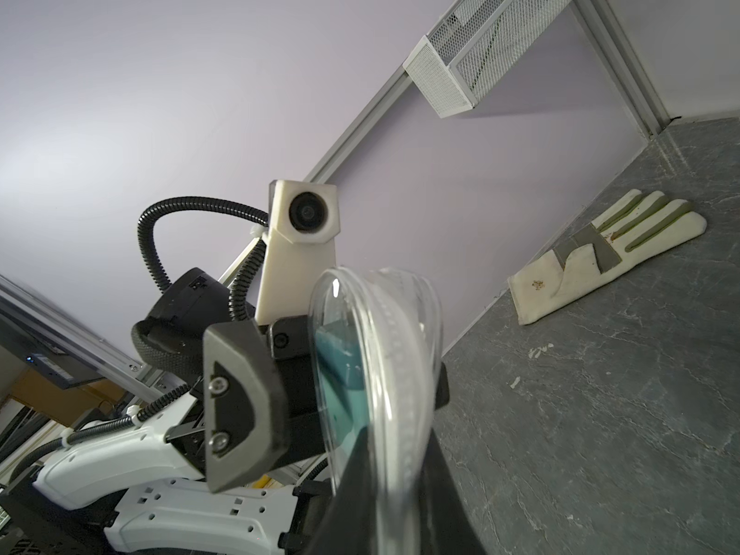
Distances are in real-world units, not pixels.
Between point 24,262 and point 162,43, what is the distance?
0.447 meters

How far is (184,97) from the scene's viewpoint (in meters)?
0.525

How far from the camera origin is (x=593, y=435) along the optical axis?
312mm

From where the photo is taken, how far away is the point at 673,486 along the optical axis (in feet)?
0.802

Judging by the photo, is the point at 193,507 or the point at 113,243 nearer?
the point at 193,507

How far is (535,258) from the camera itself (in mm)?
596

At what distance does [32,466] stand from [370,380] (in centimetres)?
41.6

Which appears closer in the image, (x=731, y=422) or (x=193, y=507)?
(x=731, y=422)

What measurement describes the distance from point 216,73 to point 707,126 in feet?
2.528

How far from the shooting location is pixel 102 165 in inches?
21.88

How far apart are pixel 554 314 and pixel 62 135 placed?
2.718ft

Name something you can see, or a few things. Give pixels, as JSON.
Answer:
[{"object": "teal charger block", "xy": [337, 358]}]

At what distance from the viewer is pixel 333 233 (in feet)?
0.537

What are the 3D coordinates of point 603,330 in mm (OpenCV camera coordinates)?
(295, 62, 373)

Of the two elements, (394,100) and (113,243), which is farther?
(113,243)

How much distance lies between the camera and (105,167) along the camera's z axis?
1.826ft

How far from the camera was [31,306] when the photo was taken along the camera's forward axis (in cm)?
62.0

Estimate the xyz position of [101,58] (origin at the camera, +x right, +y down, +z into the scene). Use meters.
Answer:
(-0.416, -0.317, 0.505)
